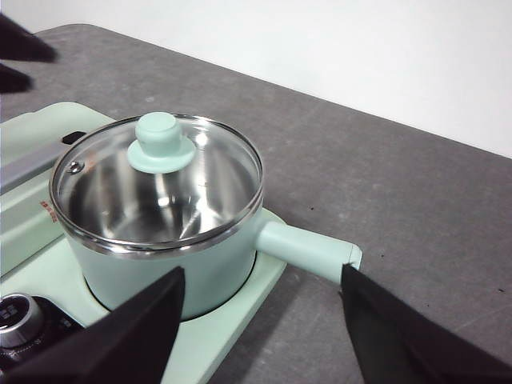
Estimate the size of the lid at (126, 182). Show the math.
True size: about 15.3 cm
Edge pixels: (51, 189), (262, 172)
Size in pixels = sqrt((262 - 51)^2 + (189 - 172)^2) = 212 px
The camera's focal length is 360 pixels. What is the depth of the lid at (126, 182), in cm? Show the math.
Depth = focal length * true size / size in pixels = 360 * 15.3 / 212 = 26.0 cm
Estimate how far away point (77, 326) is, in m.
0.273
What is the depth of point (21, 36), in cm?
20.5
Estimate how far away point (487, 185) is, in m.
0.528
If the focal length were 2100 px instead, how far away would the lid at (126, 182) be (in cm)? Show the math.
Depth = focal length * true size / size in pixels = 2100 * 15.3 / 212 = 151.6 cm
